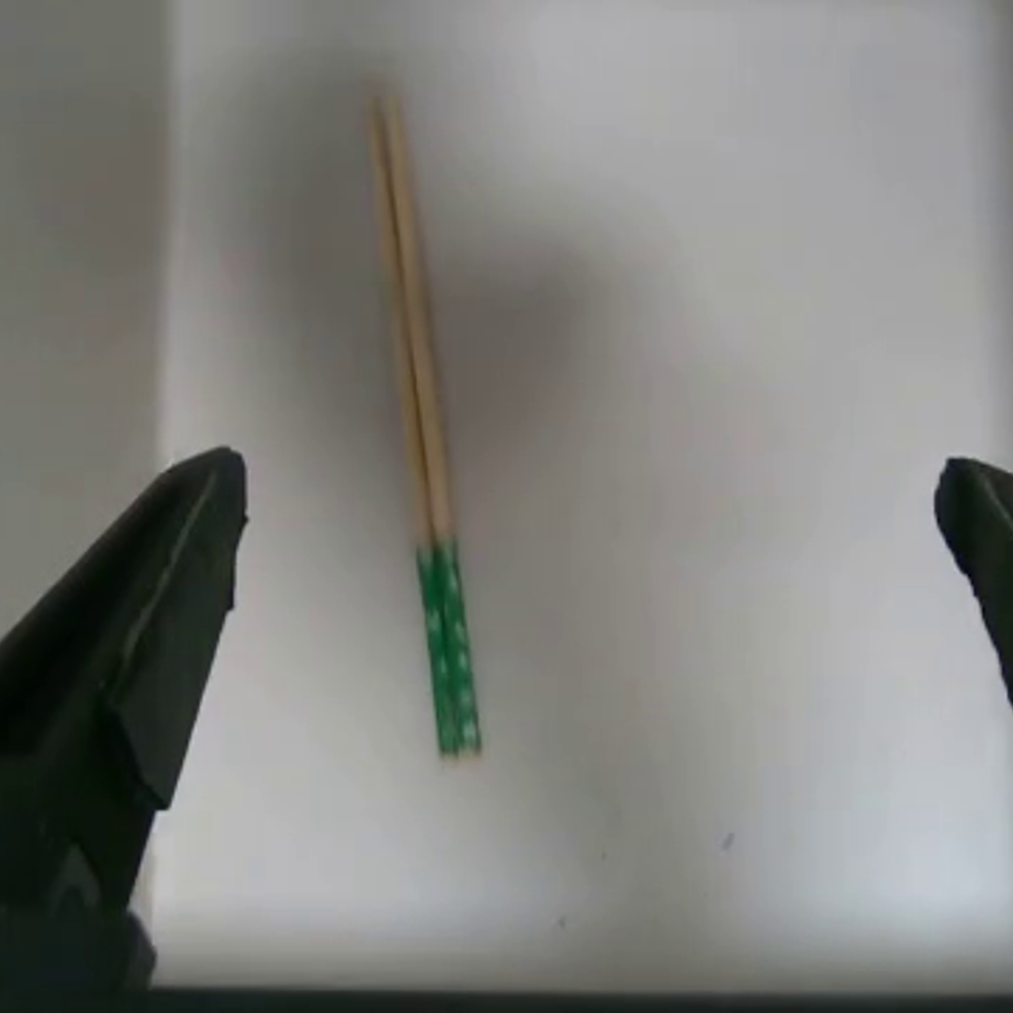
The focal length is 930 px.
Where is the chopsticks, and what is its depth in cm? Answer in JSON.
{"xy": [423, 462], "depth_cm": 34.0}
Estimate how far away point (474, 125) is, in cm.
33.9
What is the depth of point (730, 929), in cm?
33.0
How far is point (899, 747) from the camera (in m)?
0.338
